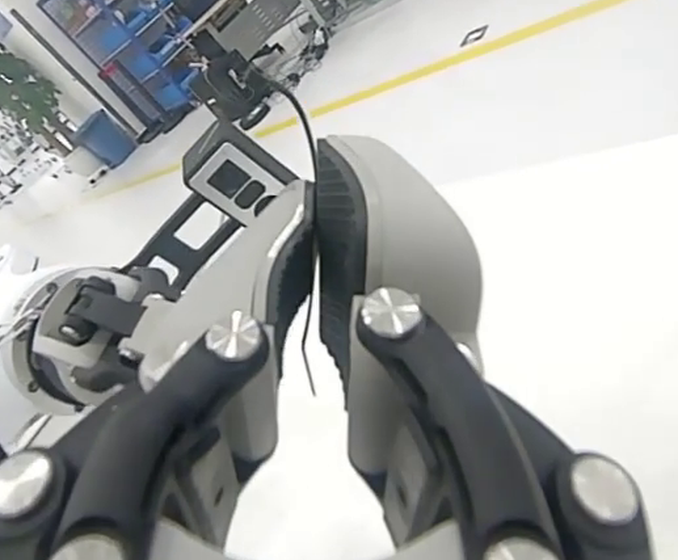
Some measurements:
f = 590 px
Operator: Is the point at x=530, y=442 nearer to the point the photo was taken from than the point at x=9, y=16?
Robot: Yes.
Operator: What is the Euclidean distance between the point at x=543, y=502 and the point at x=530, y=442? Tell me briefly.
Robot: The distance of the point at x=543, y=502 from the point at x=530, y=442 is about 1.0cm.
Operator: What depth does the camera see the point at x=358, y=245 at? Tell me briefly.
Robot: The distance between the lens and the point at x=358, y=245 is 10.2cm.
Operator: Is the point at x=543, y=502 located more distant from the camera compared to the point at x=96, y=321?
Robot: No.
